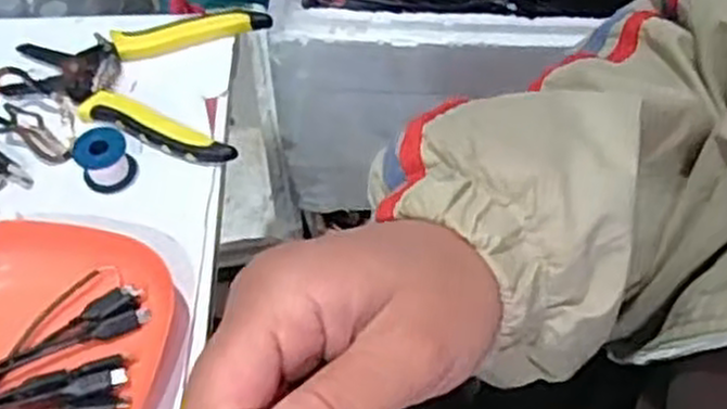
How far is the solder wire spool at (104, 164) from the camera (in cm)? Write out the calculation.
Edge pixels: (88, 129), (122, 190)
True size ~ 4.0 cm
Size in the image = sqrt((122 - 88)**2 + (190 - 129)**2) = 70 px
Focal length ~ 860 px
Distance from the camera = focal length * true size / size in the image = 860 * 4.0 / 70 = 49.1 cm
